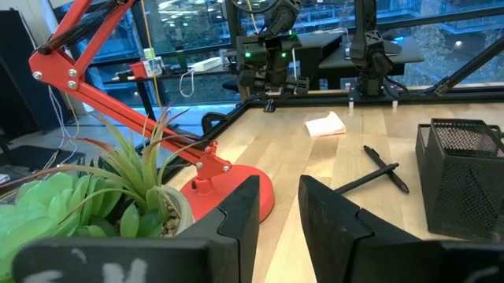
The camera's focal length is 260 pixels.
Prompt: When listing objects in order starting from the image's left edge, does the red desk lamp seen at (60,71) come after or before the gripper?
Response: Before

Prompt: Taking the black pen seen at (372,152) as zero, is the gripper's sideways error toward the camera's left or right?
Response: Left

Prompt: A gripper starting at the camera moves straight at a fixed speed. Which of the black pen seen at (372,152) or the red desk lamp seen at (60,71) takes more time to reach?
Response: The black pen

Prompt: Pulling a blind down over this picture from the top, which disappears first: the black pen seen at (372,152) or the red desk lamp seen at (60,71)?
Response: The red desk lamp

Prompt: Suppose this photo were printed on window glass so it reads correctly from indoors. Seen from outdoors, is the black pen seen at (372,152) to the right or left of the red desk lamp seen at (60,71)?
Response: Left

Prompt: Suppose a person claims the red desk lamp seen at (60,71) is farther from the lens than the black pen seen at (372,152). Is that person right or wrong?
Response: Wrong

